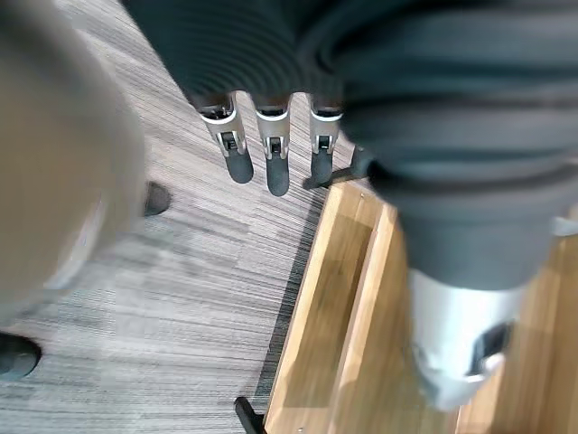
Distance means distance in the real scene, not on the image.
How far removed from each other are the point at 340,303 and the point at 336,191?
0.831 ft

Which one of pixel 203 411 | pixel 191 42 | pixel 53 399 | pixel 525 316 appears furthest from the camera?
pixel 203 411

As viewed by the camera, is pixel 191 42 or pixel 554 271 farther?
pixel 554 271

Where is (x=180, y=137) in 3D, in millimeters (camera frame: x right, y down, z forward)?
(-239, -173, 545)

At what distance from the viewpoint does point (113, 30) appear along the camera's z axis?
19.16 inches

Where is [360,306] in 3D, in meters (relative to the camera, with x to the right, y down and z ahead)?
(0.095, 0.126, 0.418)

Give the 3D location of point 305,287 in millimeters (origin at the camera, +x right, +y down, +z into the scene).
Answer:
(14, 135, 583)

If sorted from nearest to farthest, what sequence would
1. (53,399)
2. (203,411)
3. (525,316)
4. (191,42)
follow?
(191,42) < (525,316) < (53,399) < (203,411)

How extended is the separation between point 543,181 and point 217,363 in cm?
65.5

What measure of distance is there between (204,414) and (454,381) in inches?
26.08

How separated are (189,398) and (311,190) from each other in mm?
536

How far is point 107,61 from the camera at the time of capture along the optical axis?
48.3cm

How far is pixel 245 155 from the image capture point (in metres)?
0.154

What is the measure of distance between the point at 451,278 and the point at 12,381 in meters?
0.640

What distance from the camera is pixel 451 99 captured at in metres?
0.045

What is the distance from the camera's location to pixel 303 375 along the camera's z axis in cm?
56.4

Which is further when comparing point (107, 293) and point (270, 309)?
point (270, 309)

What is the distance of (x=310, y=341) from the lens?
574 mm

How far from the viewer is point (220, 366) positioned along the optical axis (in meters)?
0.588

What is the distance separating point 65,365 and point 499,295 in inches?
24.81

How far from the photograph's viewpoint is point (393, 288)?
433 mm

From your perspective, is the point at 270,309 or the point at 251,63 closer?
the point at 251,63

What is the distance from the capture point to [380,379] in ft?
1.379
